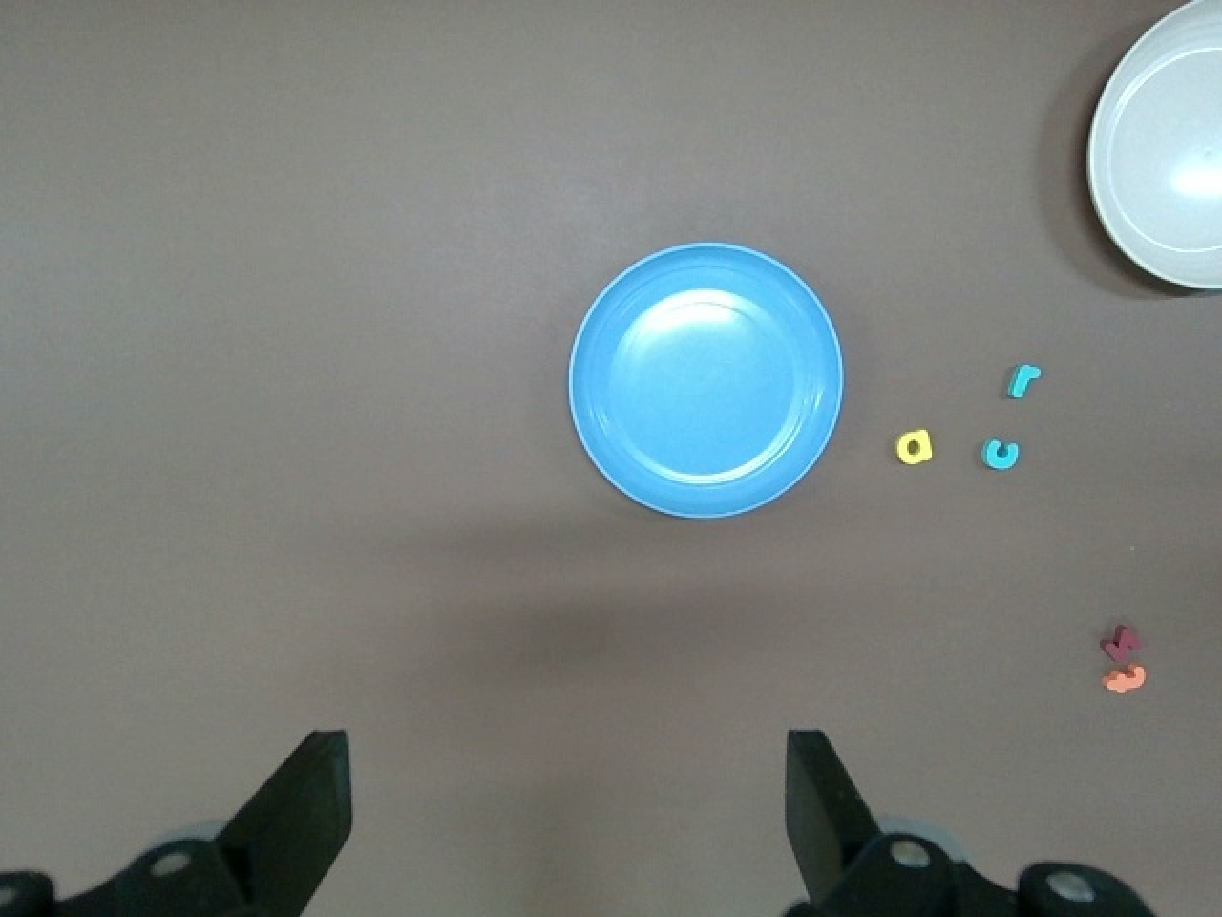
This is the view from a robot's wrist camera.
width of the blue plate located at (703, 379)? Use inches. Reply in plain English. The blue plate located at (703, 379) has a width of 8in.
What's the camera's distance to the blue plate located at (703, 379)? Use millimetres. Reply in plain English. Along the camera's viewing axis, the blue plate located at (703, 379) is 548mm out.
